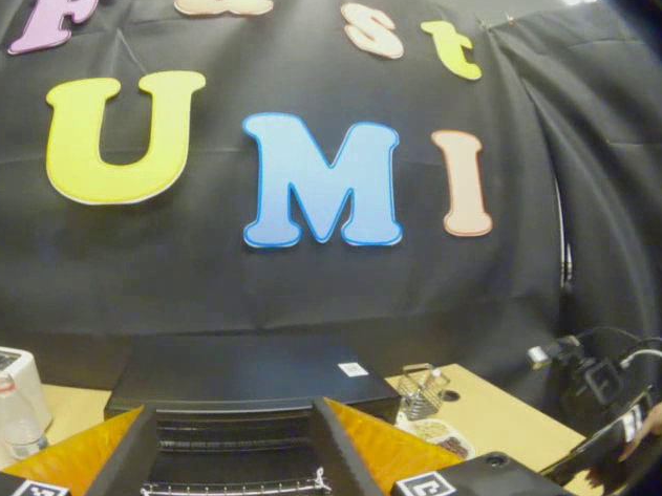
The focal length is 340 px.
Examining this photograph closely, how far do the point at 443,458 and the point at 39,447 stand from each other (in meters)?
0.445

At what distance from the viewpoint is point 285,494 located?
1.103 ft

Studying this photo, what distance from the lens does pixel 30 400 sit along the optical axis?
321 millimetres

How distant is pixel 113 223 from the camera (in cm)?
53.5

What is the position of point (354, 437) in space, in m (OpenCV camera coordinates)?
(0.015, 0.082, 0.112)

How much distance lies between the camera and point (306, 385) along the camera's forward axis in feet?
1.292

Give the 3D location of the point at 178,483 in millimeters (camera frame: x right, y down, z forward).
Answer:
(-167, 357, 304)

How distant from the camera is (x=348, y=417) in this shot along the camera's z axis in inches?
5.12

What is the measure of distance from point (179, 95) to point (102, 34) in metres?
0.309

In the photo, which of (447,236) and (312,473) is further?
(447,236)

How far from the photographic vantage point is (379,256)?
757 mm

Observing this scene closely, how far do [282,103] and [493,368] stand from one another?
1095mm

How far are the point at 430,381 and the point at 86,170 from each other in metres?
0.811

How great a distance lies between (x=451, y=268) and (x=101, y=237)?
82.3 centimetres

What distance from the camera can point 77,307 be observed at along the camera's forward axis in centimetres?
51.3

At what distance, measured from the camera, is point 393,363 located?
826mm

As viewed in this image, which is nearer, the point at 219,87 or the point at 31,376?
the point at 31,376

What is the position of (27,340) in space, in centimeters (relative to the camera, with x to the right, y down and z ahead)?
(-62.5, 22.9, 46.8)

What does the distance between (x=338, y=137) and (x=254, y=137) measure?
196mm

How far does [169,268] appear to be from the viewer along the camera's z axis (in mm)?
589

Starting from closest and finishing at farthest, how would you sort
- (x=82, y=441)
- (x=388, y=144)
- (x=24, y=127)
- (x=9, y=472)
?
(x=9, y=472)
(x=82, y=441)
(x=24, y=127)
(x=388, y=144)

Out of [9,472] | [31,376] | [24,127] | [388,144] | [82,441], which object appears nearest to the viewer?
[9,472]

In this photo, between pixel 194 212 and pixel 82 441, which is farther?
pixel 194 212
